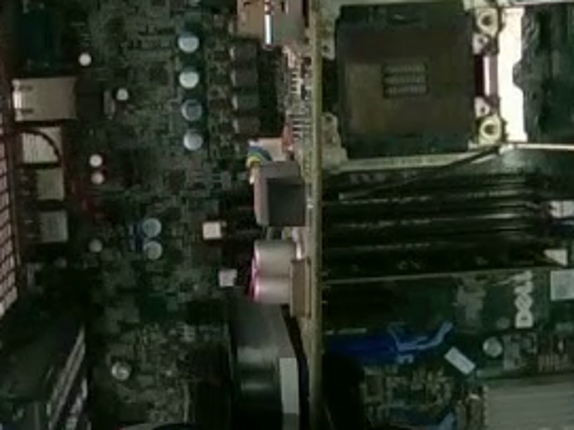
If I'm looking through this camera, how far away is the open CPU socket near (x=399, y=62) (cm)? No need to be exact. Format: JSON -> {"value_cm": 36}
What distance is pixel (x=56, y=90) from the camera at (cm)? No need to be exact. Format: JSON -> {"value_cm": 32}
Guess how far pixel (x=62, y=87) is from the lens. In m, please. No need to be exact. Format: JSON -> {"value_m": 0.32}
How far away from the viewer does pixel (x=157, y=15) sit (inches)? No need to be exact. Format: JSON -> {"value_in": 14}
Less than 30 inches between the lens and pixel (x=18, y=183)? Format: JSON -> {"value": true}
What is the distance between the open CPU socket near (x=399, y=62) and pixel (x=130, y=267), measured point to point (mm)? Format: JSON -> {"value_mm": 147}
